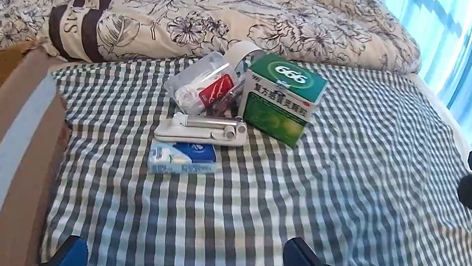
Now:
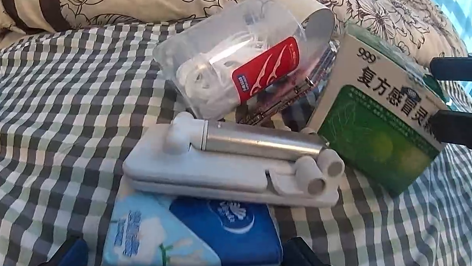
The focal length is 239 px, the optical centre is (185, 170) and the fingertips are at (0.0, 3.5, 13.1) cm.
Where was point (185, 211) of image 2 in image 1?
[179, 146]
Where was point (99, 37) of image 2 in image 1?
[127, 70]
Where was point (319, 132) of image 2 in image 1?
[243, 116]
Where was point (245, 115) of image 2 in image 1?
[208, 112]
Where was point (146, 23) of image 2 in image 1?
[155, 59]
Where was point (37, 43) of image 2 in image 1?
[86, 72]
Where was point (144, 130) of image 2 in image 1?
[160, 121]
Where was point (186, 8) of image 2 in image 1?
[180, 50]
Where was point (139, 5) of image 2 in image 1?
[151, 48]
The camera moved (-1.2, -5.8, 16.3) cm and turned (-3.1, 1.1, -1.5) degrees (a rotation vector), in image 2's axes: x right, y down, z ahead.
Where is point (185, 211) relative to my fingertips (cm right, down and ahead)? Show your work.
In image 1: (179, 146)
Lens distortion: small
Without the rotation = (179, 146) rotated by (3.1, -1.1, 1.5) degrees = (175, 133)
Shift in y = 133 - 211 = -78 px
Pixels from centre = 133 - 170 = -37 px
Depth = (focal length * move down - pixels from centre * move ahead) / shift = (239 * (-5.8) - (-37) * 16.3) / (-78) = (-1386.2 - (-603.1)) / (-78) = -783.1 / (-78) = 10.0 cm
Right of the camera = (x - centre x) * depth / focal length = (185 - 185) * 10.0 / 239 = 0.0 cm
Down from the camera = (y - centre y) * depth / focal length = (211 - 170) * 10.0 / 239 = 1.7 cm
Offset = (right, down, depth) - fingertips = (0.0, 1.7, 10.0) - (0.0, 3.5, 13.1) = (0.0, -1.8, -3.1) cm
Between the fingers? no
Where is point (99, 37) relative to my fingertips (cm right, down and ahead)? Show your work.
In image 1: (127, 70)
Lens distortion: too large to triangulate
Depth ≈ 22.9 cm
Right of the camera ≈ -9.9 cm
Down from the camera ≈ -15.1 cm
Offset = (right, down, depth) - fingertips = (-9.9, -15.1, 22.9) - (0.0, 3.5, 13.1) = (-9.9, -18.6, 9.8) cm
Between the fingers? no
